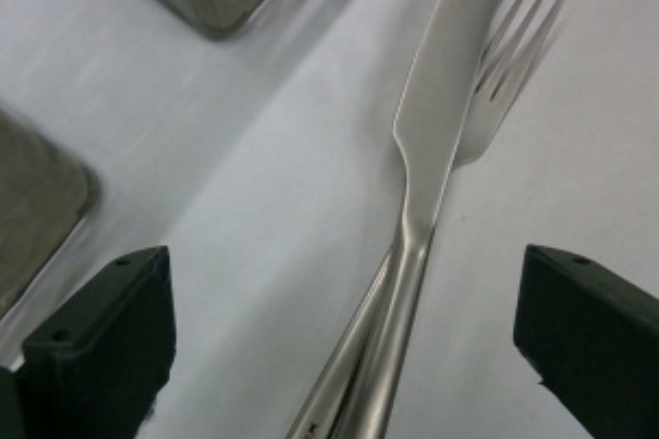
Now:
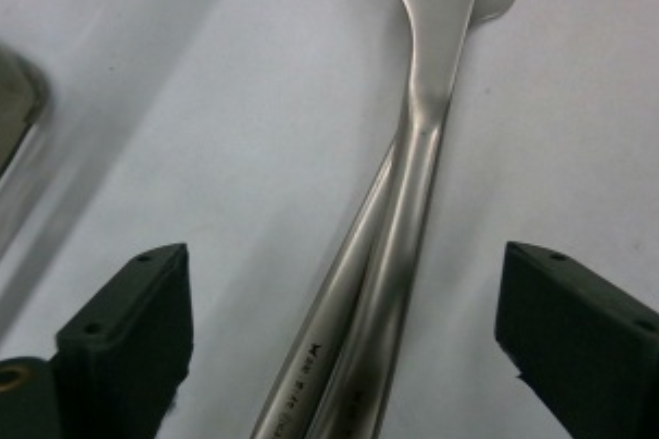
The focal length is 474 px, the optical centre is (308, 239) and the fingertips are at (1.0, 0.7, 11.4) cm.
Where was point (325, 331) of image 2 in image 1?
[323, 410]
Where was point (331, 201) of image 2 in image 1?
[333, 300]
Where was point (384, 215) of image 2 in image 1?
[377, 317]
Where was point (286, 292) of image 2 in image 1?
[290, 375]
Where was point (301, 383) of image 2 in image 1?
out of view
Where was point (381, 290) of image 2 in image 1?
[378, 362]
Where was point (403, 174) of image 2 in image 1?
[394, 286]
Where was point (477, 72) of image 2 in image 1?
[456, 205]
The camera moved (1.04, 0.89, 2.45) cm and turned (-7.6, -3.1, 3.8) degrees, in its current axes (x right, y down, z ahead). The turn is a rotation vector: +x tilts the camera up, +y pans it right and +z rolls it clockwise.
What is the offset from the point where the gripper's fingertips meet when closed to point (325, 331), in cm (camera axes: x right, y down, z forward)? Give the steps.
Same point in image 1: (323, 410)
Lens distortion: small
Corrected for the turn = (323, 410) rotated by (7.6, 3.1, -3.8) degrees = (357, 340)
Parallax in x = 357 - 325 = 32 px
Pixels from centre = 357 - 308 = 49 px
Depth = (focal length · move right - pixels from centre · move ahead) / parallax = (474 · 1.04 - 49 · 2.45) / 32 = (492.96 - 120.05) / 32 = 372.91 / 32 = 11.7 cm
Right of the camera = (x - centre x) · depth / focal length = (325 - 308) · 11.7 / 474 = 0.4 cm
Down from the camera = (y - centre y) · depth / focal length = (331 - 239) · 11.7 / 474 = 2.3 cm
Offset = (right, down, depth) - fingertips = (0.4, 2.3, 11.7) - (1.0, 0.7, 11.4) = (-0.6, 1.6, 0.3) cm
Between the fingers? maybe
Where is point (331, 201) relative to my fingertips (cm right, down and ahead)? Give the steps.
Same point in image 1: (333, 300)
Lens distortion: small
Corrected for the turn = (333, 300) rotated by (7.6, 3.1, -3.8) degrees = (360, 234)
Parallax in y = 234 - 201 = 33 px
Pixels from centre = 234 - 239 = -5 px
Depth = (focal length · move down - pixels from centre · move ahead) / parallax = (474 · 0.89 - (-5) · 2.45) / 33 = (421.86 - (-12.25)) / 33 = 434.11 / 33 = 13.2 cm
Right of the camera = (x - centre x) · depth / focal length = (331 - 308) · 13.2 / 474 = 0.6 cm
Down from the camera = (y - centre y) · depth / focal length = (201 - 239) · 13.2 / 474 = -1.1 cm
Offset = (right, down, depth) - fingertips = (0.6, -1.1, 13.2) - (1.0, 0.7, 11.4) = (-0.4, -1.8, 1.8) cm
Between the fingers? no
